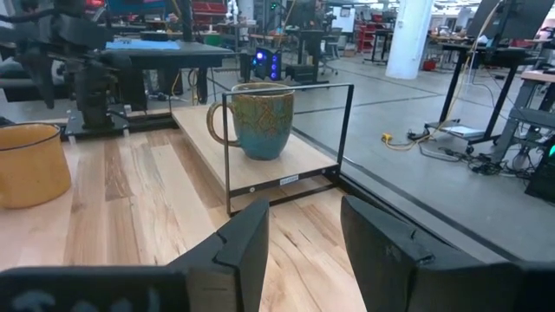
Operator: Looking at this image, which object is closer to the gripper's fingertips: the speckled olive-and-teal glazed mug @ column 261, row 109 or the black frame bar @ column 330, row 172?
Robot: the speckled olive-and-teal glazed mug
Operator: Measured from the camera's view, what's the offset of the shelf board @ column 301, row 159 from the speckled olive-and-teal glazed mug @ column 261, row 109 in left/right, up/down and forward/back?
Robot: right 66 mm, down 74 mm, forward 76 mm
